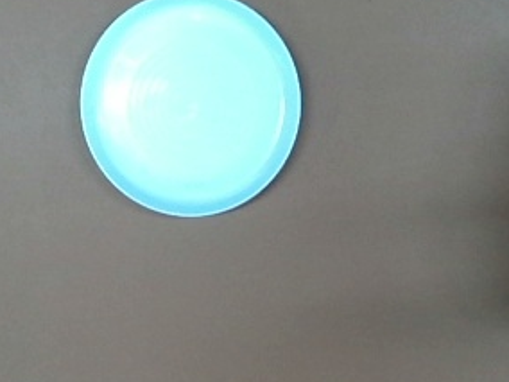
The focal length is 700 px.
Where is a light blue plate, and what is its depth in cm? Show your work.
Position in the image: (189, 90)
Opposite edges: (81, 104), (300, 104)
Size in pixels = 300 − 81 = 219 px
Actual size ≈ 18.4 cm
Depth = focal length × actual size / size in pixels = 700 × 18.4 / 219 = 58.8 cm
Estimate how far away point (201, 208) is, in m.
0.602
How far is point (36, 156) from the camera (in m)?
0.612
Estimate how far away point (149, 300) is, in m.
0.631
